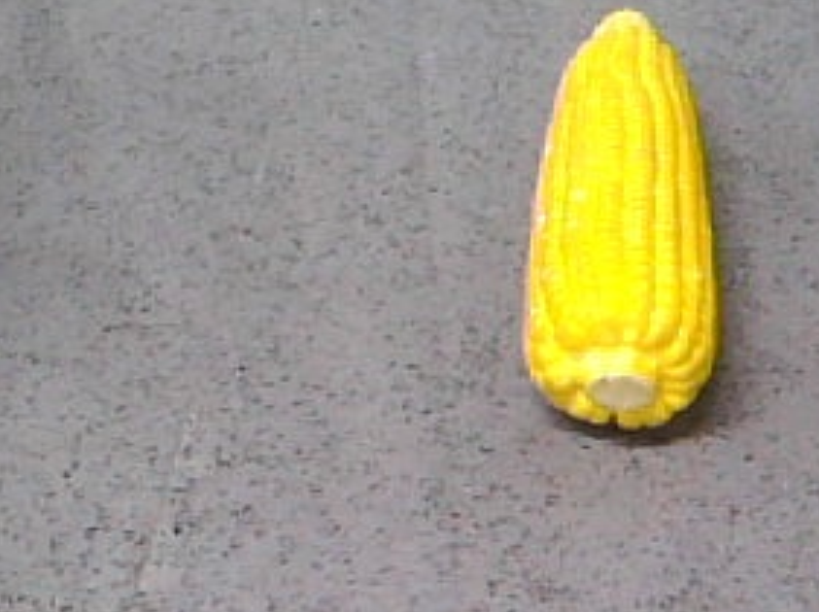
i need the depth for the corn at <622, 275>
Answer in millimeters. No need to be exact. Say it as you would aloud.
=> Three hundred sixty-nine millimetres
Check whether the corn at <622, 275> measures more than 21 millimetres from side to side.
=> Yes
